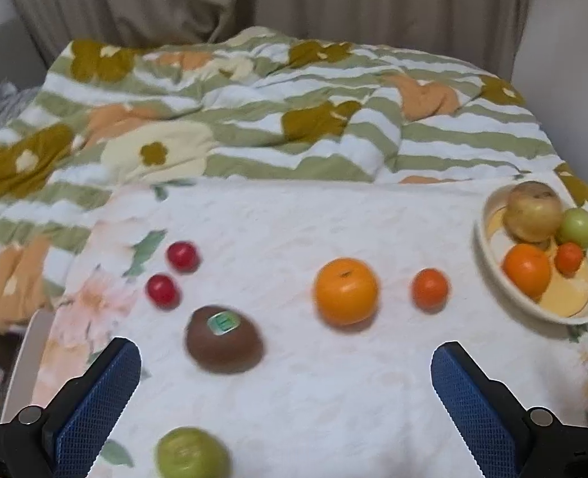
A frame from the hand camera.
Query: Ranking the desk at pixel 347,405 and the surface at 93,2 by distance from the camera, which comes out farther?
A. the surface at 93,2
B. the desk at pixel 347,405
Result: A. the surface at 93,2
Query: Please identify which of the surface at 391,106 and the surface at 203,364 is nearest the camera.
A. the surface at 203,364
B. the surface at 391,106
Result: A. the surface at 203,364
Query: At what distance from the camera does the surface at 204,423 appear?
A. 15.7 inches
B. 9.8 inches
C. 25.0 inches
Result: B. 9.8 inches
